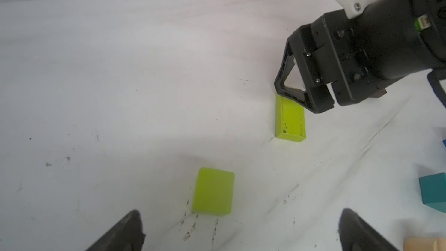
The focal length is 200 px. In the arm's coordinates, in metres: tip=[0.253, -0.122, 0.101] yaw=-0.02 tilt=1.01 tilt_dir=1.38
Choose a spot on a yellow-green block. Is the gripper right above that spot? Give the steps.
Yellow-green block: pixel (213, 191)
Spot straight below the gripper: (212, 227)
Error right in the image ≈ -0.004 m
Error up in the image ≈ 0.023 m
Image right, in the arm's axes = (cos(yaw), sin(yaw)) = (cos(-0.02), sin(-0.02)) = (1.000, -0.020)
Image up, in the arm's axes = (-sin(yaw), cos(yaw)) = (0.020, 1.000)
Move = error right × image right + error up × image up = -0.004 × (1.000, -0.020) + 0.023 × (0.020, 1.000) = (-0.004, 0.023) m
Target = tip + move = (0.253, -0.122) + (-0.004, 0.023) = (0.249, -0.099) m
Distance to move = √((-0.004)² + 0.023²) = 0.023 m
Lined up (within 0.02 m)? 0.023 ≥ 0.02, so no
